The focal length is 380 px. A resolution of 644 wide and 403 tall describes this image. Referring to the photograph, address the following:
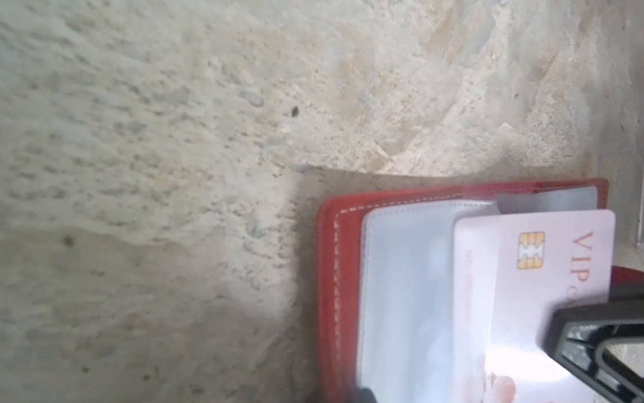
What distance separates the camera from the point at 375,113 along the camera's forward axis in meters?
0.097

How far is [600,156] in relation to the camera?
0.590 feet

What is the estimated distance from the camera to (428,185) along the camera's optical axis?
0.111 m

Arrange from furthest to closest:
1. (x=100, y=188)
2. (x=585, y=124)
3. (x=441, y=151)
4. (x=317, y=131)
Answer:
1. (x=585, y=124)
2. (x=441, y=151)
3. (x=317, y=131)
4. (x=100, y=188)

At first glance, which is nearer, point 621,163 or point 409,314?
point 409,314

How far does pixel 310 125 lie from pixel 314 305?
0.040 metres

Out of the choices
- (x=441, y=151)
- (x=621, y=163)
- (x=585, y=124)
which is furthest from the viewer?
(x=621, y=163)

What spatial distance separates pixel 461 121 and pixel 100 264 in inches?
3.99

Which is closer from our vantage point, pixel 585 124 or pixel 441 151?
pixel 441 151

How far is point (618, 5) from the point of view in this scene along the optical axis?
0.176 metres

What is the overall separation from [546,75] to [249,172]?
0.128m

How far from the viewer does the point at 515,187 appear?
129 mm

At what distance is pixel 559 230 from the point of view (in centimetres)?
12.4

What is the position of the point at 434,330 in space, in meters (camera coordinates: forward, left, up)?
(0.111, -0.033, -0.035)

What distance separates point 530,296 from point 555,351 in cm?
2.1

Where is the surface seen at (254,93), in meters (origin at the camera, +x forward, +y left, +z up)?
(0.078, 0.014, 0.021)

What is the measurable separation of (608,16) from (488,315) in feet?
0.490

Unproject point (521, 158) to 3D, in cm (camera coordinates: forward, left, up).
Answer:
(13.9, -7.5, 1.5)

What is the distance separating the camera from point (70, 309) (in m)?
0.065

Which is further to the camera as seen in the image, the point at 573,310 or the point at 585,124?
the point at 585,124

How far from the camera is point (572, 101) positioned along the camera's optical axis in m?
0.158

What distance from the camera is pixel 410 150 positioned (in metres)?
0.105
